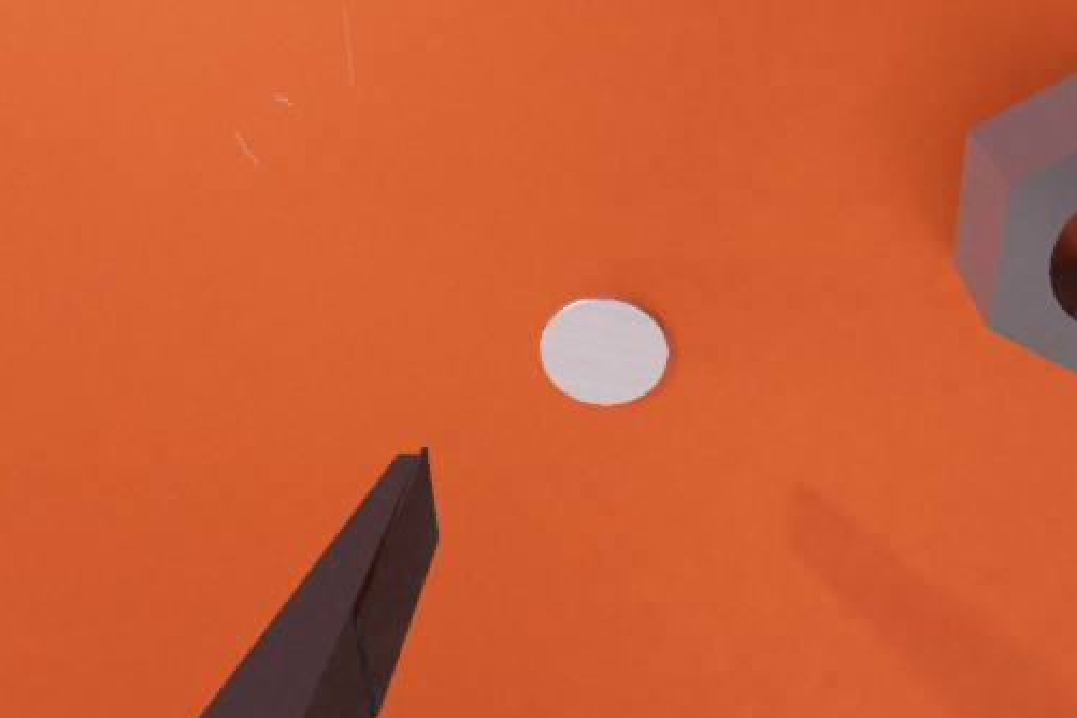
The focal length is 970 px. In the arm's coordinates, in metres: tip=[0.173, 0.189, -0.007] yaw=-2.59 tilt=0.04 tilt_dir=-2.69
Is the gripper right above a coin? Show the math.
Coin: at (605, 349)
Spot straight below the gripper: (839, 287)
Error right in the picture ≈ -0.038 m
Error up in the picture ≈ -0.011 m
Picture right, in the arm's axes = (cos(yaw), sin(yaw)) = (cos(-2.59), sin(-2.59)) = (-0.852, -0.524)
Picture up, in the arm's axes = (-sin(yaw), cos(yaw)) = (0.524, -0.852)
Move = error right × picture right + error up × picture up = -0.038 × (-0.852, -0.524) + (-0.011) × (0.524, -0.852) = (0.027, 0.029) m
Target = tip + move = (0.173, 0.189) + (0.027, 0.029) = (0.200, 0.218) m
Length of the move = √(0.027² + 0.029²) = 0.040 m
Lined up (within 0.02 m)? 0.040 ≥ 0.02, so no
